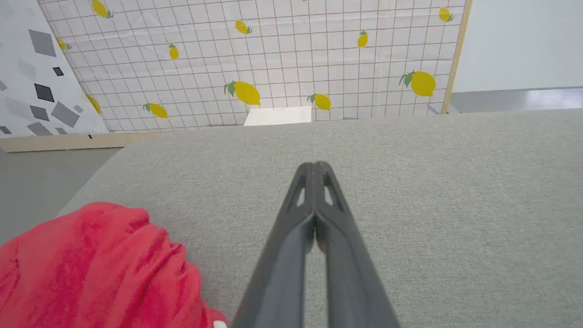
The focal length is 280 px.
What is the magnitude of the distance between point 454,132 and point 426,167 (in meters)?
0.099

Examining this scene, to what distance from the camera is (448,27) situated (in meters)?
0.770

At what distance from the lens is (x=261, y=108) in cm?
98.9

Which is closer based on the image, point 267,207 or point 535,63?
point 267,207

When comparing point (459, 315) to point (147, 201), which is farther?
point (147, 201)

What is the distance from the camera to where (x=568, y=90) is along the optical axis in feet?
3.440

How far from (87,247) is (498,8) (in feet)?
4.126

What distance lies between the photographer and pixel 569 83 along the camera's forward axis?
1.028 m

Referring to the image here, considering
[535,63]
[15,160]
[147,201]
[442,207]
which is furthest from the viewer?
[15,160]

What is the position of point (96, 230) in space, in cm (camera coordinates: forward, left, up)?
(24.1, 16.7, -5.7)

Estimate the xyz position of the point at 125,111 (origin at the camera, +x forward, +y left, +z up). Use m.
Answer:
(1.033, 0.619, 0.196)

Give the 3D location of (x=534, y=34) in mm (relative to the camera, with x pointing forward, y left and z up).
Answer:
(928, -890, 473)

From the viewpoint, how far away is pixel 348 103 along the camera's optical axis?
37.42 inches

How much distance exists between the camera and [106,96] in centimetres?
99.7

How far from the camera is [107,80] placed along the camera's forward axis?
95.6 centimetres

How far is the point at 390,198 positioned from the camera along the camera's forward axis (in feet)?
0.953

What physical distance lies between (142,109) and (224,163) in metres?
0.811

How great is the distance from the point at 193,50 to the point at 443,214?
34.07 inches

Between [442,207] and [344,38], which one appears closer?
[442,207]

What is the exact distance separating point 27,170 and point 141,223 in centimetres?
125.9

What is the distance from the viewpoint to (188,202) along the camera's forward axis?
0.328 metres

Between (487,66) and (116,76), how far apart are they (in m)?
1.361

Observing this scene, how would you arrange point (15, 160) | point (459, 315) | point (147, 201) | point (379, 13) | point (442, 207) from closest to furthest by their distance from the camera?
1. point (459, 315)
2. point (442, 207)
3. point (147, 201)
4. point (379, 13)
5. point (15, 160)
